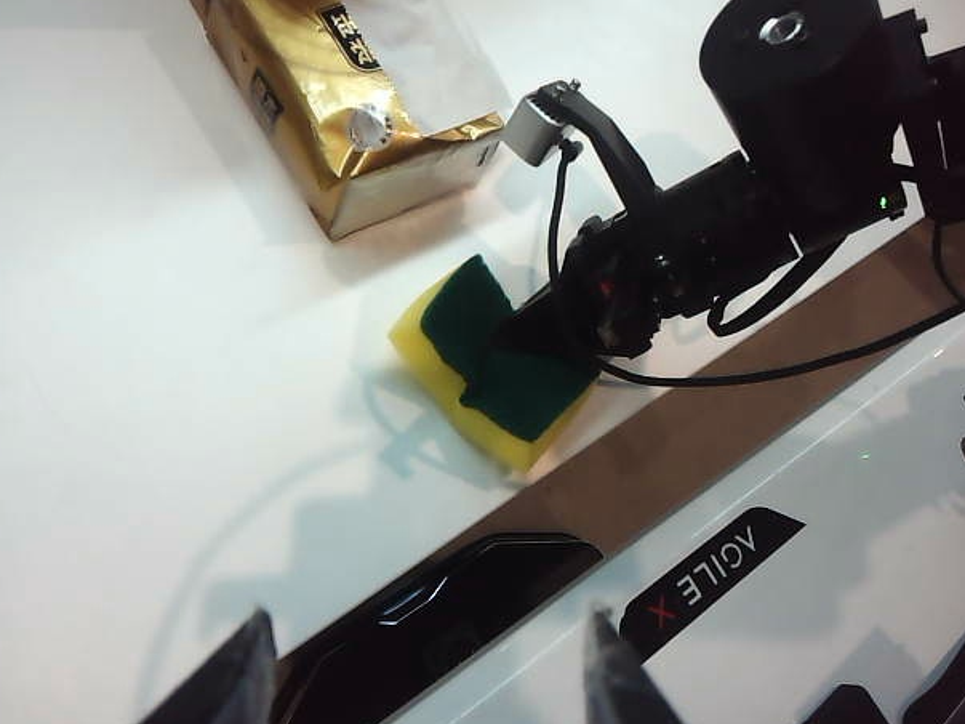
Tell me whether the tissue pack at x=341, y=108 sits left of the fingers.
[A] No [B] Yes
[B] Yes

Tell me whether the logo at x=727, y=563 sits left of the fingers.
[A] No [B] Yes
[A] No

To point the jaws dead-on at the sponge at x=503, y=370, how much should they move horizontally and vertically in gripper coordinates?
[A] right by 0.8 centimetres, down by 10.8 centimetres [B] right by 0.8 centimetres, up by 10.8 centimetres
[A] right by 0.8 centimetres, down by 10.8 centimetres

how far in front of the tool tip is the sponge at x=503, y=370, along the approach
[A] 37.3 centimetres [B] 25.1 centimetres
[B] 25.1 centimetres

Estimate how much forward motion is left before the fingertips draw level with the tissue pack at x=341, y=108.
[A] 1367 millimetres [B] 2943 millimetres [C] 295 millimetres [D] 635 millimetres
[C] 295 millimetres

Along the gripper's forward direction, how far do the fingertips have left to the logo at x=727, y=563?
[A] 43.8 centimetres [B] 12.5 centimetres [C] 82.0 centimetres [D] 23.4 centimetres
[D] 23.4 centimetres

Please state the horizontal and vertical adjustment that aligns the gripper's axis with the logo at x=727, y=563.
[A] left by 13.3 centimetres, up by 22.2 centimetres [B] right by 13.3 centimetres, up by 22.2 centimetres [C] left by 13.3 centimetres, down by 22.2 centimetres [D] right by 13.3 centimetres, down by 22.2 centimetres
[D] right by 13.3 centimetres, down by 22.2 centimetres

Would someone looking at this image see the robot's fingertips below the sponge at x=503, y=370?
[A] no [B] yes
[B] yes

